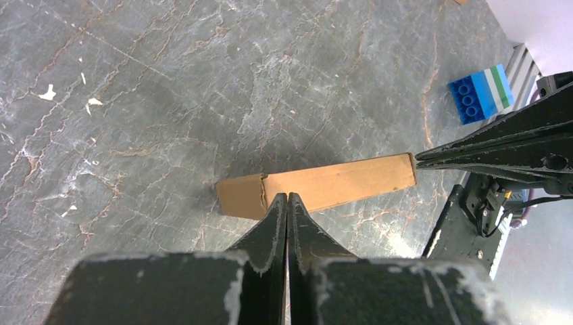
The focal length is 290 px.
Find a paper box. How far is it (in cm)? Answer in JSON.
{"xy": [324, 186], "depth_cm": 18.2}
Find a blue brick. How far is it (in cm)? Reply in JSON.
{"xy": [483, 92], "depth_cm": 39.8}
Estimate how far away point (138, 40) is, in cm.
21.9
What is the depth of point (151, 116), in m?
0.217
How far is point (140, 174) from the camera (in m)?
0.207
